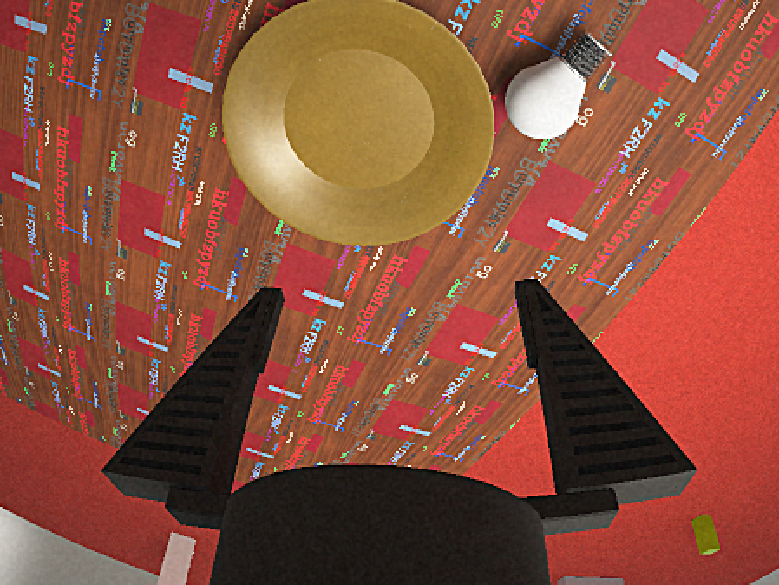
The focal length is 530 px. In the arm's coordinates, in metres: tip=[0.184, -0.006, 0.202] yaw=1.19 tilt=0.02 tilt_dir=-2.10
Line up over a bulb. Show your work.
Bulb: pixel (552, 91)
Where the gripper would land: (422, 59)
Error right in the picture ≈ 0.083 m
Error up in the picture ≈ -0.012 m
Picture right, in the arm's axes = (cos(yaw), sin(yaw)) = (cos(1.19), sin(1.19)) = (0.372, 0.928)
Picture up, in the arm's axes = (-sin(yaw), cos(yaw)) = (-0.928, 0.372)
Move = error right × picture right + error up × picture up = 0.083 × (0.372, 0.928) + (-0.012) × (-0.928, 0.372) = (0.042, 0.073) m
Goal = tip + move = (0.184, -0.006) + (0.042, 0.073) = (0.226, 0.067) m
Length of the move = √(0.042² + 0.073²) = 0.084 m
Lined up to begin with (within 0.02 m)? 0.084 ≥ 0.02, so no
